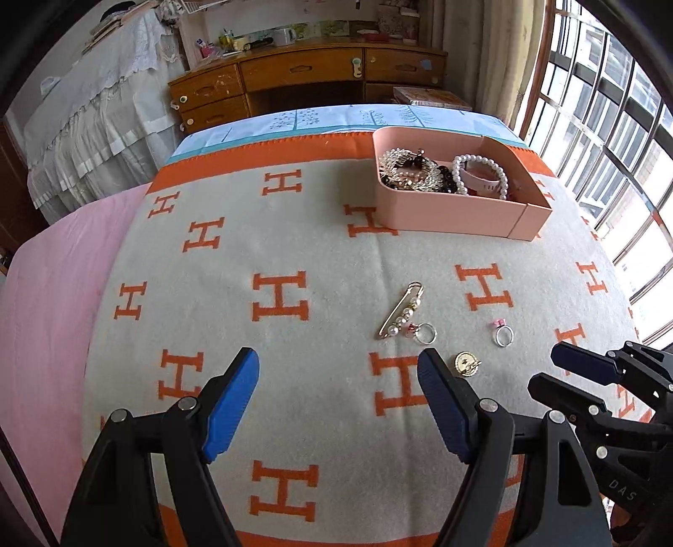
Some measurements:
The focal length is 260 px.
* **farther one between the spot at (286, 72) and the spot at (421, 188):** spot at (286, 72)
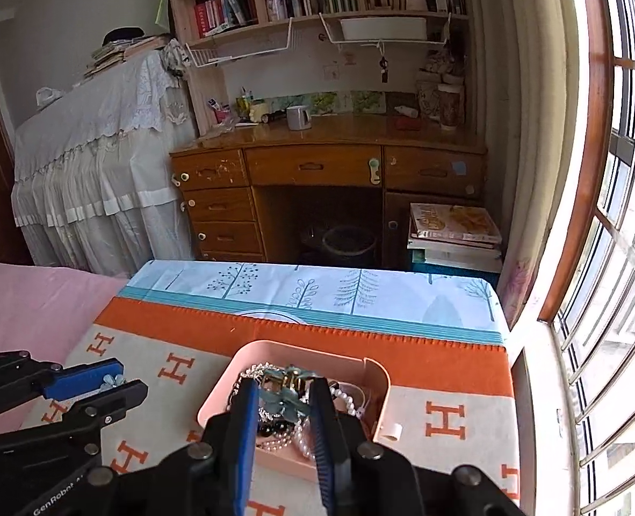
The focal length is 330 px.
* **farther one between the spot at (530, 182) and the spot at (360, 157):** spot at (360, 157)
